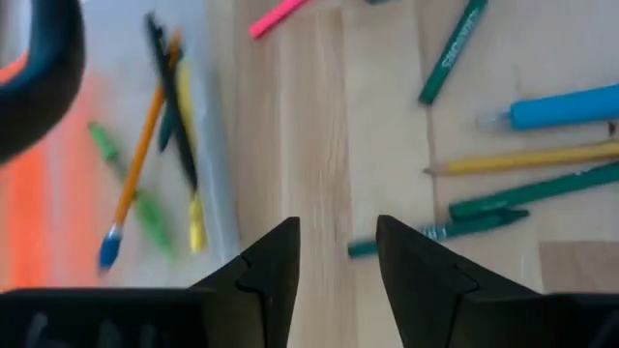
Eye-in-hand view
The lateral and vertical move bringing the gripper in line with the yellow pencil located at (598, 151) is 11 cm right and 2 cm up.
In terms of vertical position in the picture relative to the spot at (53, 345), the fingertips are further up.
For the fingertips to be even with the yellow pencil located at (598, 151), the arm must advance 3 cm.
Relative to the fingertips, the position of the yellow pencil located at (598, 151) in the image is higher.
